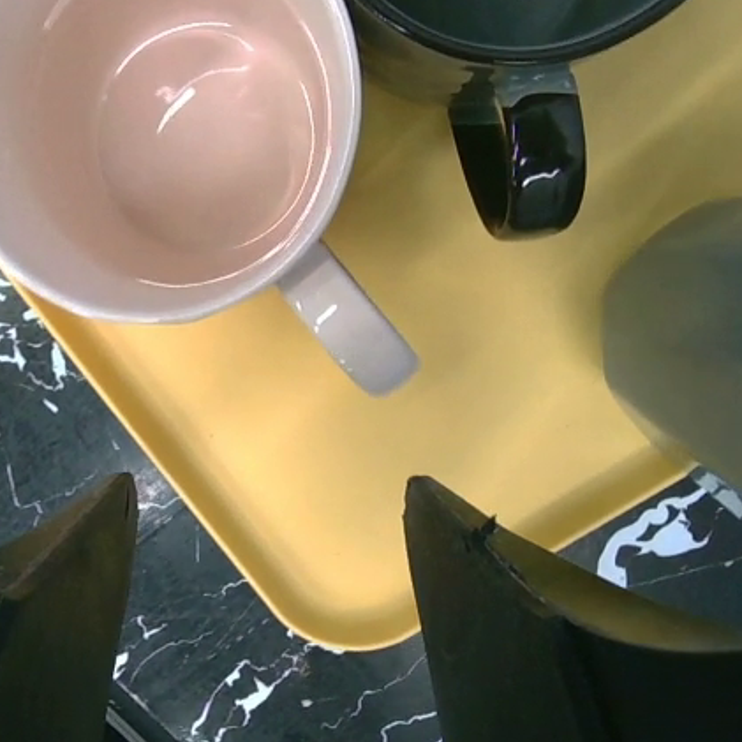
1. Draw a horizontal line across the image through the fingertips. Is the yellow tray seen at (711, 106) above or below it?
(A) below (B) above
B
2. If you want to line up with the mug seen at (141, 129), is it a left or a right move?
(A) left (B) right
A
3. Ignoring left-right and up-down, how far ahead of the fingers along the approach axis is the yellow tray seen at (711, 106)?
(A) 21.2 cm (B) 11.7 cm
B
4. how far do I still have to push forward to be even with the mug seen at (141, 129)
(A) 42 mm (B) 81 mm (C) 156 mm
B
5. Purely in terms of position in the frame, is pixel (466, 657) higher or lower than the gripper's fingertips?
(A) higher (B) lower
B
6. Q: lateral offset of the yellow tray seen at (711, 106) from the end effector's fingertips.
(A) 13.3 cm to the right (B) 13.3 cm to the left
A
